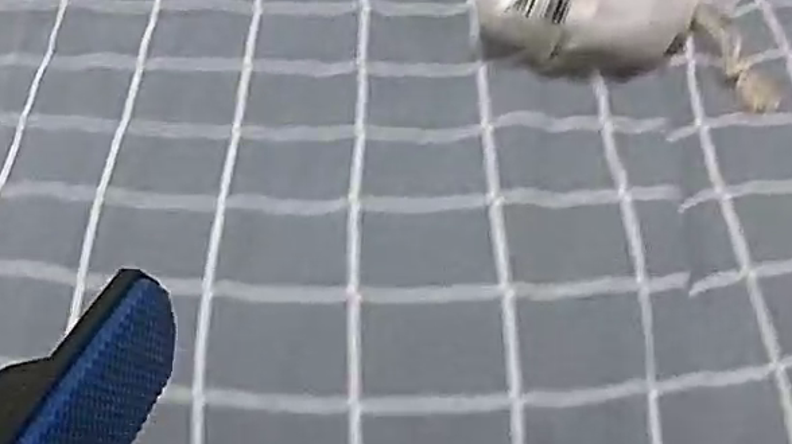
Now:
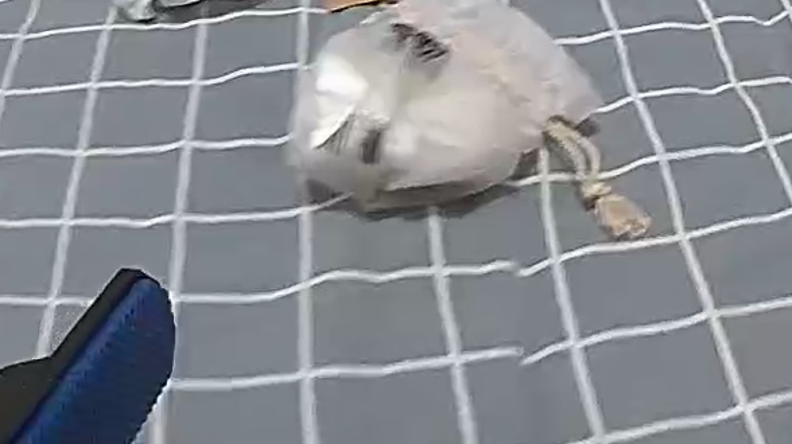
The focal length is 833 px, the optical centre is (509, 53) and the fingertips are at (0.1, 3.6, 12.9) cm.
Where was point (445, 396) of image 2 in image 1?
[616, 227]
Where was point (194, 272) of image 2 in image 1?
[378, 113]
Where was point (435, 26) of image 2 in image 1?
out of view
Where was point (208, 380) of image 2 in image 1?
[401, 201]
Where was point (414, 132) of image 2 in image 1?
[592, 1]
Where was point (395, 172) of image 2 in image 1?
[575, 33]
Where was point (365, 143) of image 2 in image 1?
[554, 3]
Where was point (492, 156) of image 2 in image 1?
[655, 30]
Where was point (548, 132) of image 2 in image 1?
[696, 18]
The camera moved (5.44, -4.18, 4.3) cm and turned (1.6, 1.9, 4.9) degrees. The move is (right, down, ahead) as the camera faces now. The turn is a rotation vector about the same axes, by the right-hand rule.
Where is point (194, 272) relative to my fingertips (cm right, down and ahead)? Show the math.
Match in image 1: (378, 113)
Lens distortion: too large to triangulate
Depth: about 27.5 cm
Right of the camera: about -11.3 cm
Down from the camera: about 7.8 cm
Offset = (right, down, depth) - fingertips = (-11.3, 7.8, 27.5) - (0.1, 3.6, 12.9) = (-11.4, 4.2, 14.6) cm
Between the fingers? no
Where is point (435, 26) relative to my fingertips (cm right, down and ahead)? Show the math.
Match in image 1: out of view, so can't triangulate
Depth: about 31.3 cm
Right of the camera = (x - centre x) * depth / focal length = (435 - 509) * 31.3 / 833 = -2.8 cm
Down from the camera = (y - centre y) * depth / focal length = (26 - 53) * 31.3 / 833 = -1.0 cm
Offset = (right, down, depth) - fingertips = (-2.8, -1.0, 31.3) - (0.1, 3.6, 12.9) = (-2.9, -4.6, 18.4) cm
Between the fingers? no
